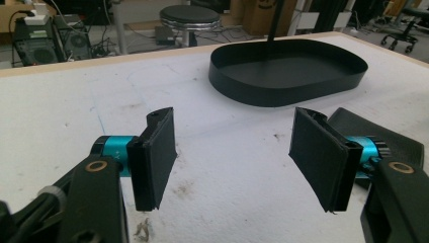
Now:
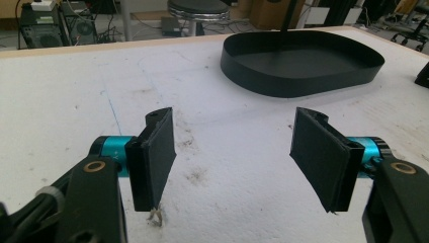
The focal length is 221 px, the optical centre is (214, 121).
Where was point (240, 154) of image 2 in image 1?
[226, 165]
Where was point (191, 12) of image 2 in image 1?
[183, 22]
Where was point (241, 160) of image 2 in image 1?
[227, 171]
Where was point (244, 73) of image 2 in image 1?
[230, 84]
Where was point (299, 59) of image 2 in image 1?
[287, 67]
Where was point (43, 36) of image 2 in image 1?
[36, 50]
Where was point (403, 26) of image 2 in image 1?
[392, 28]
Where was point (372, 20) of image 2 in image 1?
[362, 23]
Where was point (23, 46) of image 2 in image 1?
[17, 60]
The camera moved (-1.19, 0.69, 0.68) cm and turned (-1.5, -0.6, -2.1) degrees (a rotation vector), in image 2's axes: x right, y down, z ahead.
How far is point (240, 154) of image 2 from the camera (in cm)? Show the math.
In image 1: (226, 165)
Lens distortion: small
Without the rotation = (226, 165) rotated by (1.5, 0.6, 2.1) degrees = (227, 159)
Shift in x = 227 - 240 = -13 px
Pixels from centre = 227 - 214 = 13 px
Depth = (focal length * move right - pixels from centre * move ahead) / shift = (221 * (-1.19) - 13 * 0.68) / (-13) = (-262.99 - 8.84) / (-13) = -271.83 / (-13) = 20.9 cm
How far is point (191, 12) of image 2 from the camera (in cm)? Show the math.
In image 1: (183, 22)
Lens distortion: small
Without the rotation = (183, 22) rotated by (1.5, 0.6, 2.1) degrees = (189, 14)
Shift in x = 189 - 191 = -2 px, too small to triangulate
Depth ≈ 101.8 cm
